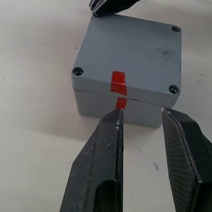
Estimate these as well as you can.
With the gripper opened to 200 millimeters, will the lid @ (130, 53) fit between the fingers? yes
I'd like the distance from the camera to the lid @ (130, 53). 15.8 centimeters
